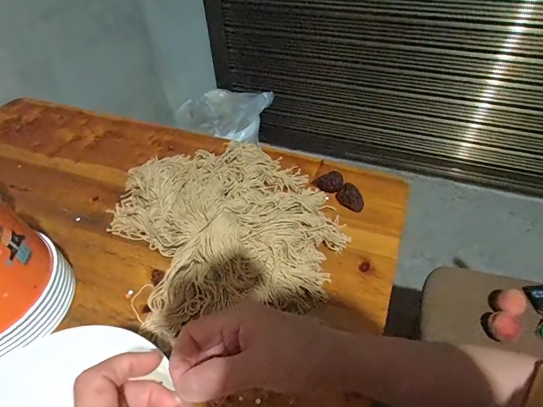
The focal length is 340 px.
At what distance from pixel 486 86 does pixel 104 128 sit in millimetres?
1162

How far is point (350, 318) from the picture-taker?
39.7 centimetres

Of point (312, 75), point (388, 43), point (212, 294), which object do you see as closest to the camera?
point (212, 294)

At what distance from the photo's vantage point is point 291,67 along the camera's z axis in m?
1.477

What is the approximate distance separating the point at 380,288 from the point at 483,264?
1063mm

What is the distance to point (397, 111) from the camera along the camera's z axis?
4.465ft

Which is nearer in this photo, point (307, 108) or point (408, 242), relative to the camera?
point (408, 242)

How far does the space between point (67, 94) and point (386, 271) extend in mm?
907

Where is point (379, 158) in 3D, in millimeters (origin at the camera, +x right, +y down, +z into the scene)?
(497, -206, 1580)

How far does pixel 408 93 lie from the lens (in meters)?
1.279

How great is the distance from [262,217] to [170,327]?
166 mm

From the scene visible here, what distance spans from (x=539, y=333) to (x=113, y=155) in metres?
0.840

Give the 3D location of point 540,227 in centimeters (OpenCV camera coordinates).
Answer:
(98.3, 8.9, 126.0)

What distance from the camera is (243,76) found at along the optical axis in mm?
1571

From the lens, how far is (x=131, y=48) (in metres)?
1.034

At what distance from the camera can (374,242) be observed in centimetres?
46.0

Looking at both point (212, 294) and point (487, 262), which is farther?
point (487, 262)

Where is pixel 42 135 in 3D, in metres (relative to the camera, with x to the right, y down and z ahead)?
(-0.446, -0.132, 0.673)

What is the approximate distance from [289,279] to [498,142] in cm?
124.3

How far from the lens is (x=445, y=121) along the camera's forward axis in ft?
4.372

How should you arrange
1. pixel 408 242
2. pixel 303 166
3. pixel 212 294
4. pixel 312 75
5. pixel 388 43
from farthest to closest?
1. pixel 312 75
2. pixel 408 242
3. pixel 388 43
4. pixel 303 166
5. pixel 212 294

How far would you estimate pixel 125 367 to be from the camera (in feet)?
0.656
